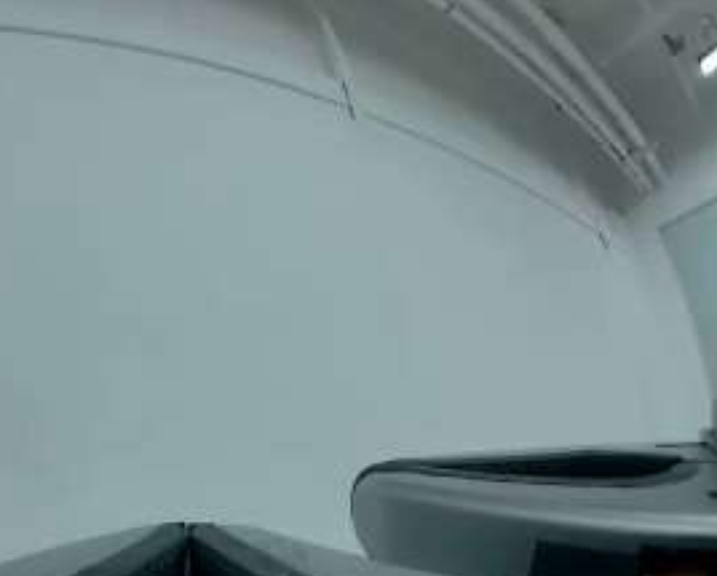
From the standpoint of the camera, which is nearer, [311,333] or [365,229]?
[311,333]

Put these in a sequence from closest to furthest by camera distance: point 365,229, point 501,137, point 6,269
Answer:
point 6,269
point 365,229
point 501,137

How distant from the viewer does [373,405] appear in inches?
35.30

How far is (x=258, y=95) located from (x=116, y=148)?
468mm

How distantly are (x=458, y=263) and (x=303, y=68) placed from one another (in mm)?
767

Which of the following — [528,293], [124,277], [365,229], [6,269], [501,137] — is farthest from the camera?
[501,137]

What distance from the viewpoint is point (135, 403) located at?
55.6 centimetres

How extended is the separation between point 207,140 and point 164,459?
2.281 ft

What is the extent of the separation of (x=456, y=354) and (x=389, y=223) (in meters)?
0.398

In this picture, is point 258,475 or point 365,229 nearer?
point 258,475

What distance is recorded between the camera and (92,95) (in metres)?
0.706

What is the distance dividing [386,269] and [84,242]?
0.735 m

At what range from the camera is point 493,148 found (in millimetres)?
1969

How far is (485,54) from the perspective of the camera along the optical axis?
7.998 ft

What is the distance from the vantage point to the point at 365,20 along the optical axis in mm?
1722

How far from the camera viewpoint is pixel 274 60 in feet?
3.775

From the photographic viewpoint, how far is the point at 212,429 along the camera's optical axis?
632mm

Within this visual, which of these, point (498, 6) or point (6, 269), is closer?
point (6, 269)

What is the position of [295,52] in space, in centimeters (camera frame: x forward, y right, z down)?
(125.0, -15.3, -76.6)

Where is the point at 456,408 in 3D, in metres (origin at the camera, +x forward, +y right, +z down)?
(1.092, 0.265, 0.305)

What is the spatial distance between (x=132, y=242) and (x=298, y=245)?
0.378 meters

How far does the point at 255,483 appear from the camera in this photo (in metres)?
0.650

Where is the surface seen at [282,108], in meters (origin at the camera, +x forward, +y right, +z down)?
(1.082, -0.182, -0.497)
